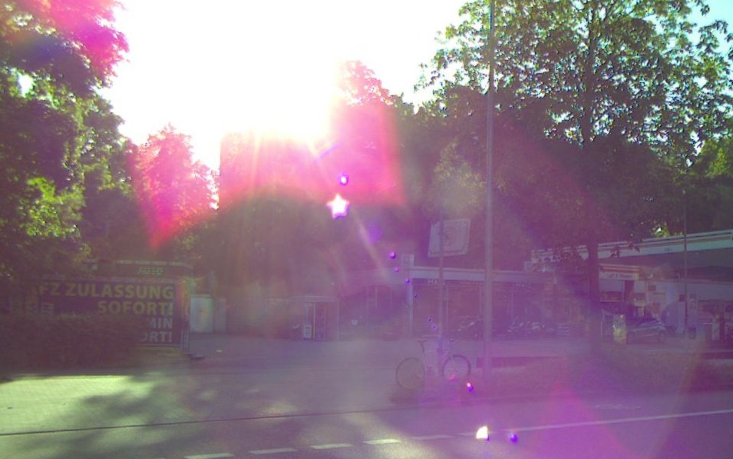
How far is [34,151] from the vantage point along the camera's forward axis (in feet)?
65.2

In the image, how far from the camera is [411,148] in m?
62.0

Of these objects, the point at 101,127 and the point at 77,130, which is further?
the point at 101,127

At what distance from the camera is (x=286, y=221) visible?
56.5 m

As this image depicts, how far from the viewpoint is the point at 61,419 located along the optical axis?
34.5 feet

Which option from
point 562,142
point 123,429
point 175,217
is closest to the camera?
point 123,429

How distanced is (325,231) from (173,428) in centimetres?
5116

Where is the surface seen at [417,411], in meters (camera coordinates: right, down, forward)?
(0.78, 2.66, 11.32)

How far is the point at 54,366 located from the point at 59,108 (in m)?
6.87

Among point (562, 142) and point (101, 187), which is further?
point (101, 187)

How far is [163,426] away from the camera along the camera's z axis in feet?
32.2

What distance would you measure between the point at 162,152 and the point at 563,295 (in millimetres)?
32929

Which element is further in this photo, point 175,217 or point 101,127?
point 101,127

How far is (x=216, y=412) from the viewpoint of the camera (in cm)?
1132

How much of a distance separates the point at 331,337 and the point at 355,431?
94.8ft

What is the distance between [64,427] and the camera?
10023 mm

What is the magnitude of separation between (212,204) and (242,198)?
2695 millimetres

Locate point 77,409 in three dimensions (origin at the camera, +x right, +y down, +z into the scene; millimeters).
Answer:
(-4301, 2595, 11469)

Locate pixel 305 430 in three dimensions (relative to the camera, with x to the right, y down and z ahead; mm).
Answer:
(-754, 2431, 9410)

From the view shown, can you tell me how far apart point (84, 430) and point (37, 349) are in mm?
13742

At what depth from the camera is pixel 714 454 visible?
7.46m

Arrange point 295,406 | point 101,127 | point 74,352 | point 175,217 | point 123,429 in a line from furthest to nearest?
point 101,127 > point 175,217 > point 74,352 > point 295,406 > point 123,429

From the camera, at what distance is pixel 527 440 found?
8287 millimetres
